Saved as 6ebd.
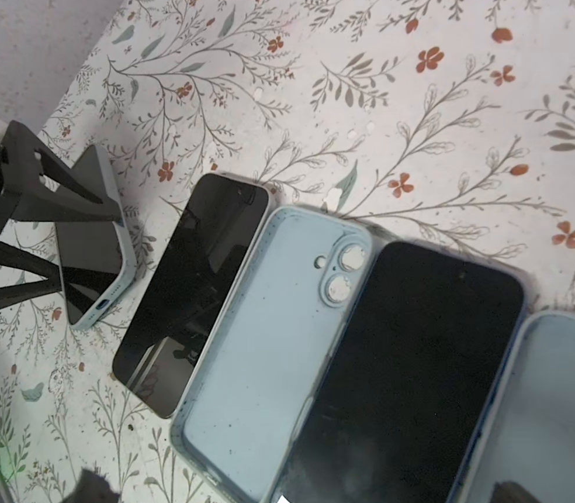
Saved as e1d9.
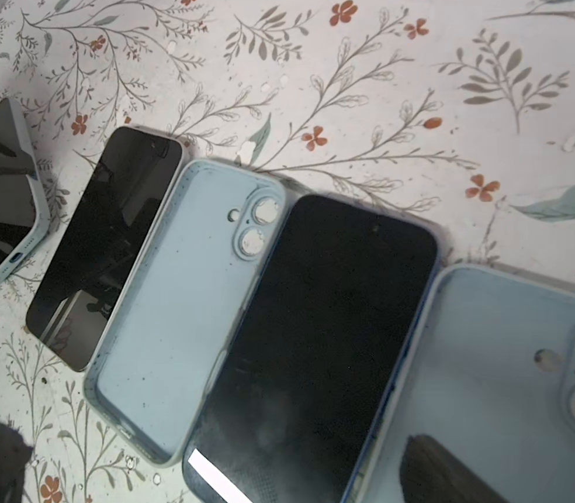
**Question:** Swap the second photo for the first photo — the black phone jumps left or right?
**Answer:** right

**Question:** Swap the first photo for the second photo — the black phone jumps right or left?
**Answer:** left

